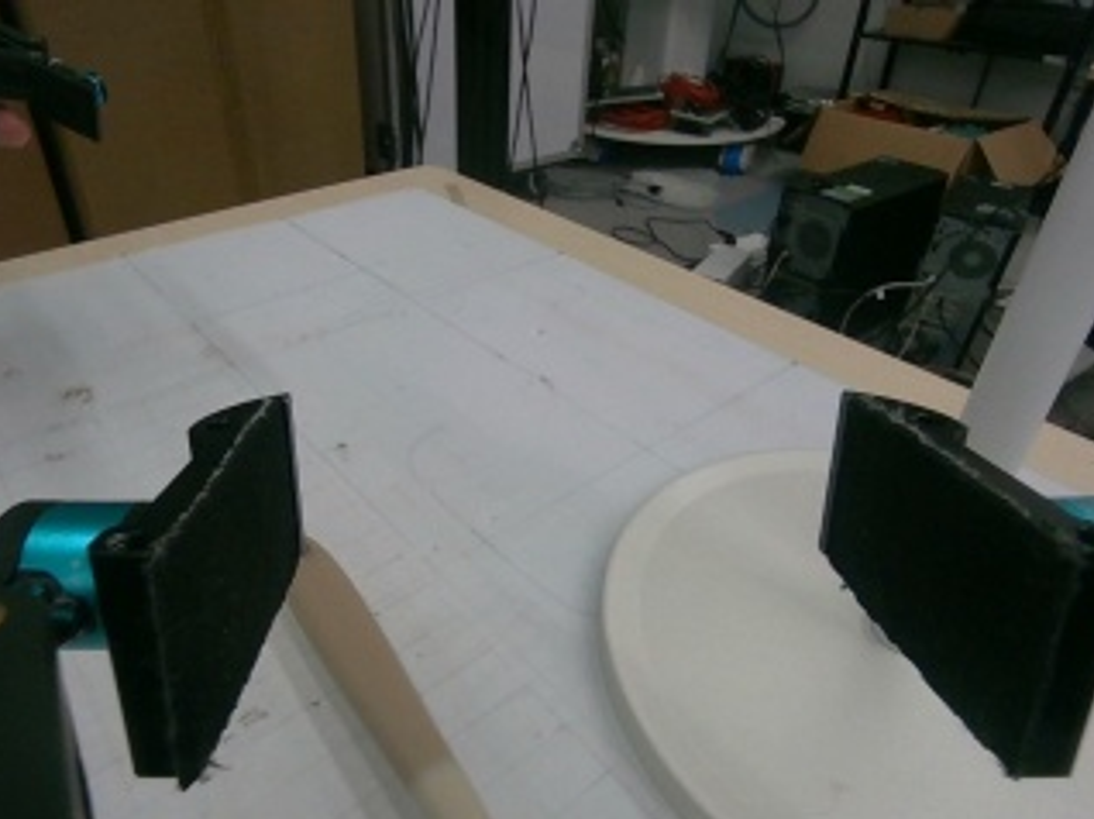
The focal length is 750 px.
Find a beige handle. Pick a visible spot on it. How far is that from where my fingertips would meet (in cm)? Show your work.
Where the fingertips would meet: pixel (543, 455), depth ≈ 11.2 cm
Beige handle: pixel (342, 628), depth ≈ 25.4 cm
Ahead = object depth - fingertip depth = 25.4 - 11.2 = 14.2 cm
Right of the fingertips ≈ -5.7 cm
Down from the fingertips ≈ 6.7 cm
Straight-line distance = √(ahead² + right² + down²) = √(14.2² + (-5.7)² + 6.7²) = 16.7 cm
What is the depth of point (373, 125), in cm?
221.2
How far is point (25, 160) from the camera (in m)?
1.733
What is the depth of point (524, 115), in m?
2.576
